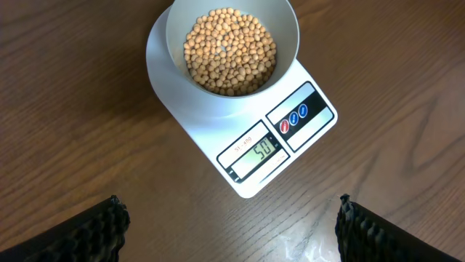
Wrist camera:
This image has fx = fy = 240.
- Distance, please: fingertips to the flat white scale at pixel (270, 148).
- 17.8 cm in a straight line.
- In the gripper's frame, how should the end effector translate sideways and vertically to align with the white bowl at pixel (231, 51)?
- You'd move 0.3 cm left and 4.0 cm up.
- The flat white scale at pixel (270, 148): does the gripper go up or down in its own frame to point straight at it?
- Shift down.
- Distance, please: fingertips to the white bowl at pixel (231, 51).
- 18.7 cm in a straight line.
